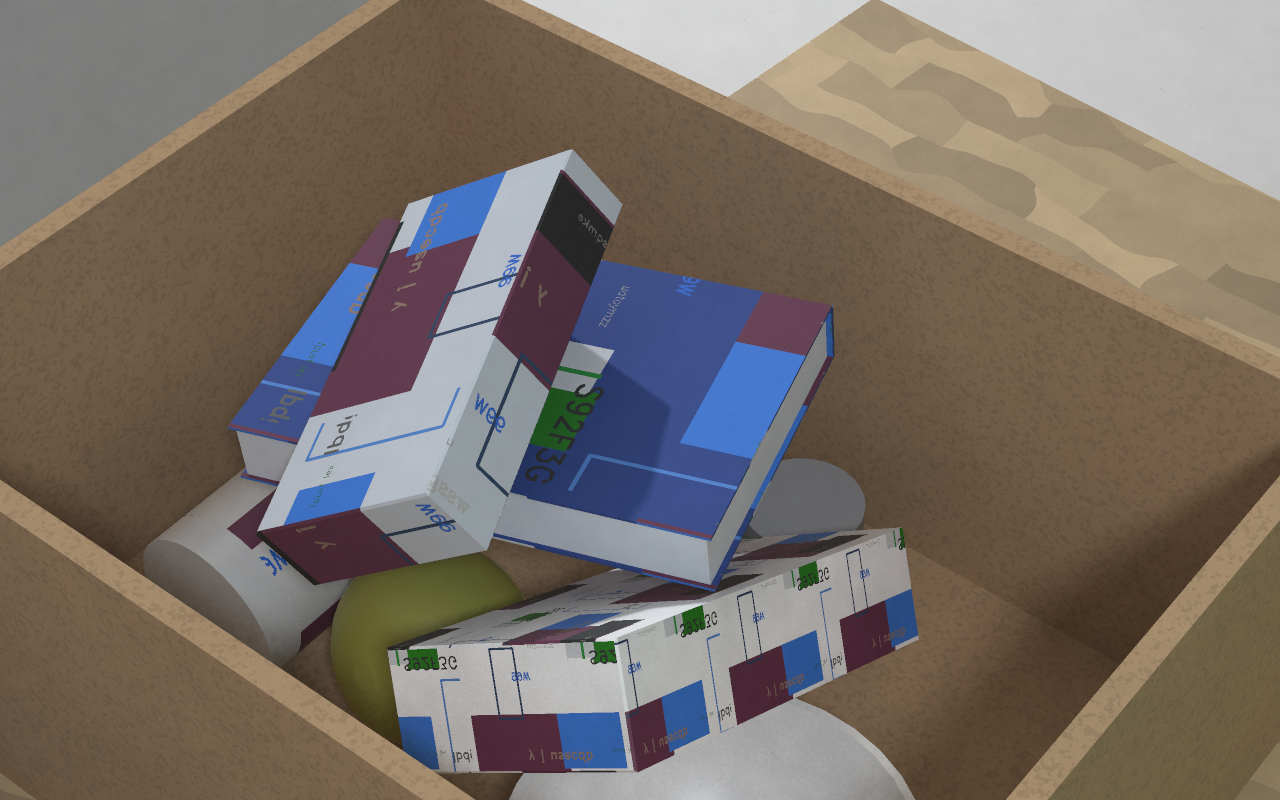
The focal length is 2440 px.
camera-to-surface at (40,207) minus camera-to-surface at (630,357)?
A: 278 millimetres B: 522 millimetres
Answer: B
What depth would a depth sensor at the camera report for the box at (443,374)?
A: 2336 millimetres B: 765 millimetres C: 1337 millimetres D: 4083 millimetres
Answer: B
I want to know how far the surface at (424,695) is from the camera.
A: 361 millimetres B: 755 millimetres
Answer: B
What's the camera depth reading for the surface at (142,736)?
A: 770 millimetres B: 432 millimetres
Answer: A
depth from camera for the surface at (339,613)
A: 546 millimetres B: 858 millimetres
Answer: B
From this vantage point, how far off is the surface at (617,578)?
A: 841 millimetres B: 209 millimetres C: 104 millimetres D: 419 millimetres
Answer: A
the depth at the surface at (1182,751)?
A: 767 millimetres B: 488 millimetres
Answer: A
